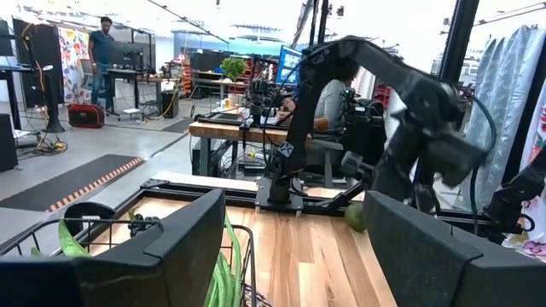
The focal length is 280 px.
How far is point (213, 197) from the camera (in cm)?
9.6
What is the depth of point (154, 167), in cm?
332.5
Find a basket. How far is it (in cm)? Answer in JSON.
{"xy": [86, 235], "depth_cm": 54.7}
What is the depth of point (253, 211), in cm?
73.5
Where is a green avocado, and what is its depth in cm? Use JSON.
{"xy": [353, 213], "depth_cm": 70.8}
